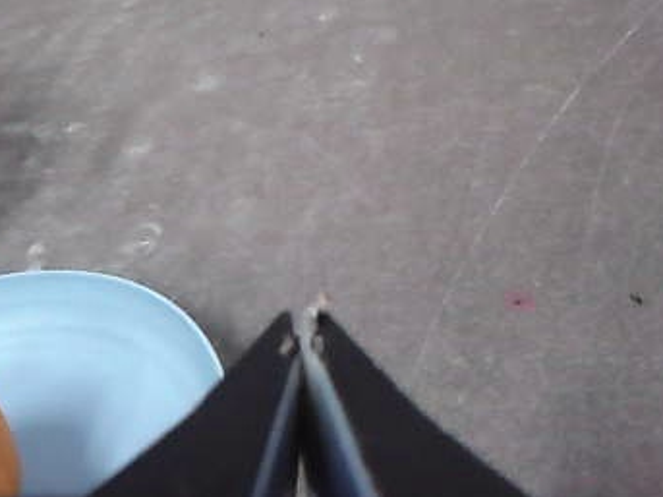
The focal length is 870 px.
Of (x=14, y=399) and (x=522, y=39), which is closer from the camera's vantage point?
(x=14, y=399)

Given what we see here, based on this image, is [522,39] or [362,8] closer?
[522,39]

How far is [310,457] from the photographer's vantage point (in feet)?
0.386

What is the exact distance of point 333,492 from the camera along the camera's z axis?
101 mm

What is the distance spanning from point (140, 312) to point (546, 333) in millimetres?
138

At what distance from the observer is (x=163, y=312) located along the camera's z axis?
301mm

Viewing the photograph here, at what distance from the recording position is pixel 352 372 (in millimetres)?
110

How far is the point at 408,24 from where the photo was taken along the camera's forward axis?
1.536 feet

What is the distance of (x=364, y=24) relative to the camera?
481 millimetres

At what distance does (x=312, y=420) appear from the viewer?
11.3 cm

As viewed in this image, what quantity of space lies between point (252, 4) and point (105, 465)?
0.342 meters

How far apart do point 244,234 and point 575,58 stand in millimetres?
176

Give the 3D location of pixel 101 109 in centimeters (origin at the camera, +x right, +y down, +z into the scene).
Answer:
(-12.7, -7.7, 47.2)

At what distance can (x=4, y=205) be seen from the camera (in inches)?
16.37

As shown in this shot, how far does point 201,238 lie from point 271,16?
0.684 feet

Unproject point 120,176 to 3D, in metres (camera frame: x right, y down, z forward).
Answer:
(-0.101, -0.034, 0.414)

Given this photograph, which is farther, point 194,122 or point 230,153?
point 194,122
